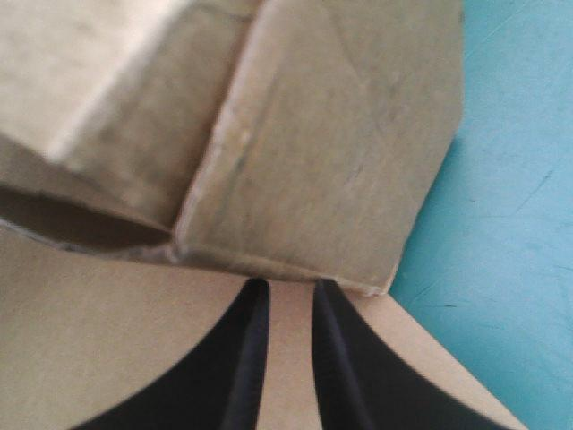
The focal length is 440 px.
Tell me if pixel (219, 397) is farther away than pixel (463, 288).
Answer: Nope.
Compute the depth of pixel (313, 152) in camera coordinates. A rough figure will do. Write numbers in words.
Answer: Four inches.
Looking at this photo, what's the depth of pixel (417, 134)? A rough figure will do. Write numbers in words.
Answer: Six inches.
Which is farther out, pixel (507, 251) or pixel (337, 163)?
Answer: Pixel (507, 251).
